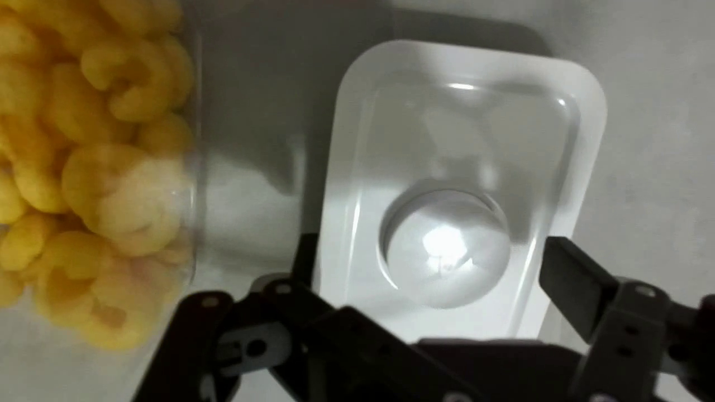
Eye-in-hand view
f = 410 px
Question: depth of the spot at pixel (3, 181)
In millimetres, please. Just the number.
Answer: 153

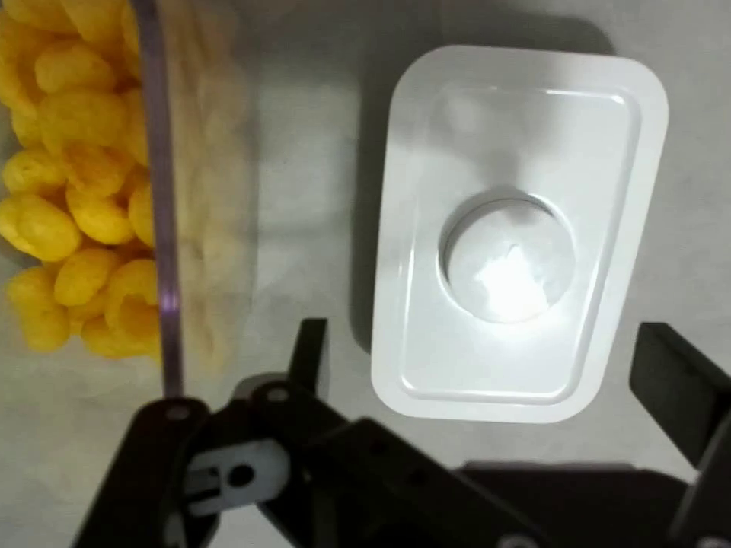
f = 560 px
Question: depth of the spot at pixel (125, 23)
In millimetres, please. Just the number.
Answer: 184

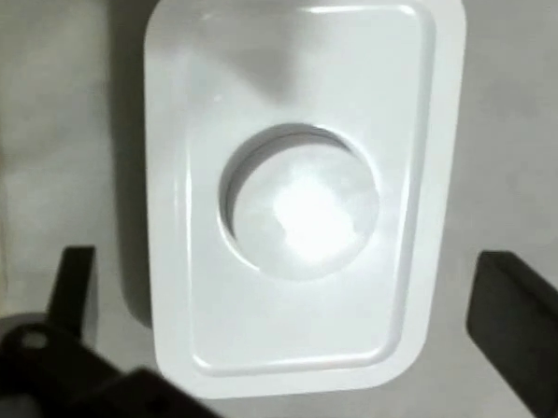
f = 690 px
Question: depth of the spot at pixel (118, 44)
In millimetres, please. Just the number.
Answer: 239

